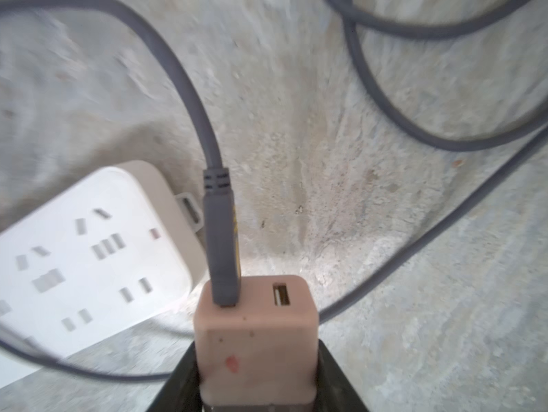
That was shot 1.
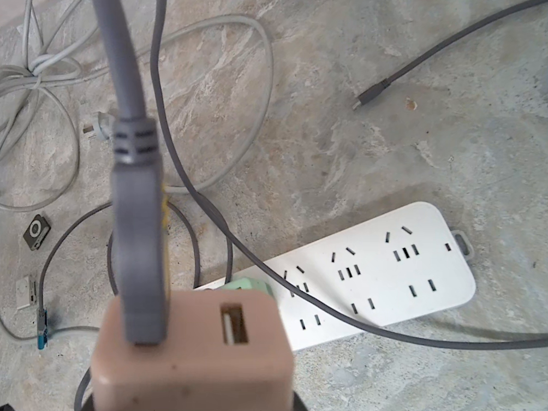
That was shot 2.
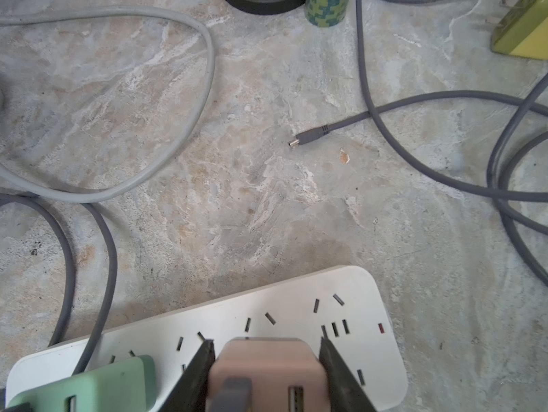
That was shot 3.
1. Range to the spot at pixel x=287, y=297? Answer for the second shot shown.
0.327m
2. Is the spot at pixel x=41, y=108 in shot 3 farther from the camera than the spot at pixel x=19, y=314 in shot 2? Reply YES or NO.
NO
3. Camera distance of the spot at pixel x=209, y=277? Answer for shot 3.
0.170m
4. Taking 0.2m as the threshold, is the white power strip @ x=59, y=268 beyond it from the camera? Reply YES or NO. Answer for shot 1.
NO
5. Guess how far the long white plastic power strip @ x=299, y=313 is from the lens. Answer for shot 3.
0.137m
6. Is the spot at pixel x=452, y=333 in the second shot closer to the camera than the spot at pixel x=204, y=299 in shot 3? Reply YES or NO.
NO
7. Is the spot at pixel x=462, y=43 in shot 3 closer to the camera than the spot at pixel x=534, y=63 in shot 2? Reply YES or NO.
YES
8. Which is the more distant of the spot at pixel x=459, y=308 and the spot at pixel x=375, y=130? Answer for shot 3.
the spot at pixel x=375, y=130
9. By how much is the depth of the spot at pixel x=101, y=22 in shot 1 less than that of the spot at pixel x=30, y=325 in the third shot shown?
0.043m
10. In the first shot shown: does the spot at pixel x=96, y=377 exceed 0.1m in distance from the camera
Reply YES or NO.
YES
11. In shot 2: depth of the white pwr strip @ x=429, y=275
0.299m
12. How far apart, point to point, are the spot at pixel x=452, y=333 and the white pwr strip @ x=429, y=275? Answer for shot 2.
0.050m
